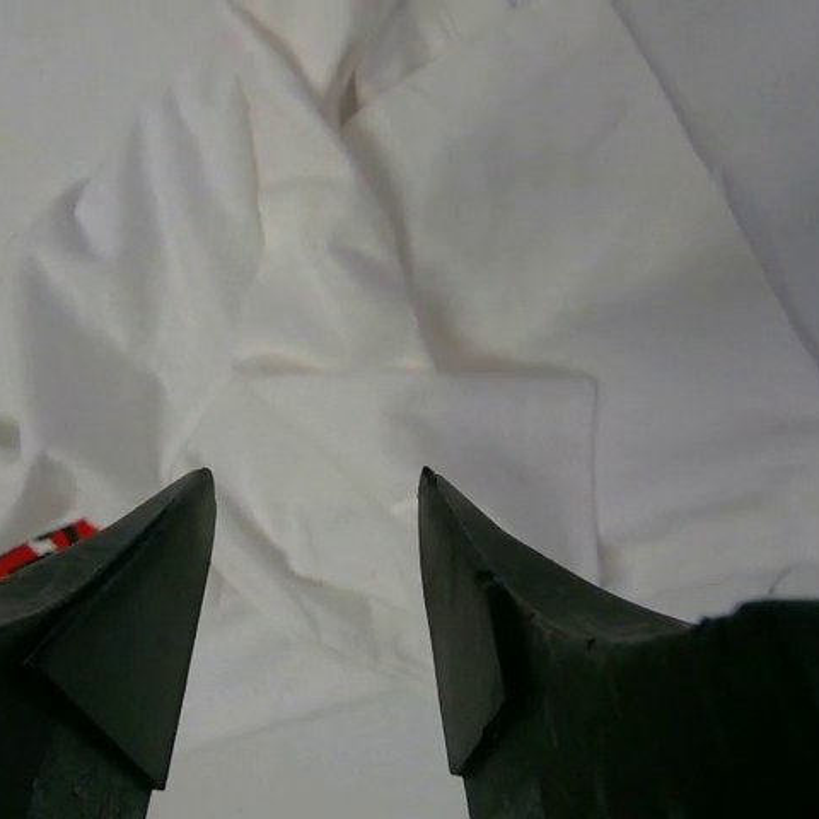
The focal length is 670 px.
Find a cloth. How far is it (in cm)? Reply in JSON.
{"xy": [398, 239], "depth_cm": 24.6}
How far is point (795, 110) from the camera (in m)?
0.215
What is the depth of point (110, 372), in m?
0.283
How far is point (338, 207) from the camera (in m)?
0.244
